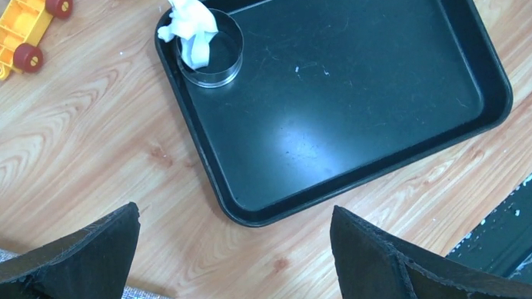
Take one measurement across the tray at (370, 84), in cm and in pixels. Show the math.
Physical span ≈ 34.0 cm
Edges: (189, 130), (474, 7)
Span in the image = √((474 - 189)² + (130 - 7)²) = 310 px
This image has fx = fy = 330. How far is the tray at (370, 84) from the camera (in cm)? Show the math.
Distance from the camera = focal length × physical span / span in the image = 330 × 34.0 / 310 = 36.2 cm
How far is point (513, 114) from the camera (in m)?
0.383
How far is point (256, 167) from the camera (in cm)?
35.5
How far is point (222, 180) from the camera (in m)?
0.350
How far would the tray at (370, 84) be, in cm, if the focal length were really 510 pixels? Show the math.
Distance from the camera = focal length × physical span / span in the image = 510 × 34.0 / 310 = 55.9 cm
